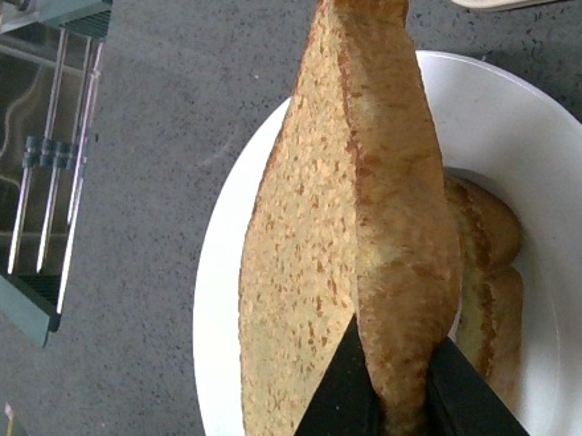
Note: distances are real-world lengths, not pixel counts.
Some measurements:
### How far is it from the point at (110, 266) over to the point at (41, 404)? A rough figure will do. Write numbers in words.
Twenty-one centimetres.

### Depth of the point at (504, 295) from the viewer? A rough figure will do. Write numbers in words.
Seventeen centimetres.

### How far back from the lens is the point at (273, 82)? A rough figure will do. Write numbers in words.
Thirty-one centimetres.

### Which one is less deep in the scene, the point at (136, 365) or the point at (41, 404)?
The point at (136, 365).

### Which of the two, the point at (498, 365) or the point at (110, 266), is further from the camera?
The point at (110, 266).

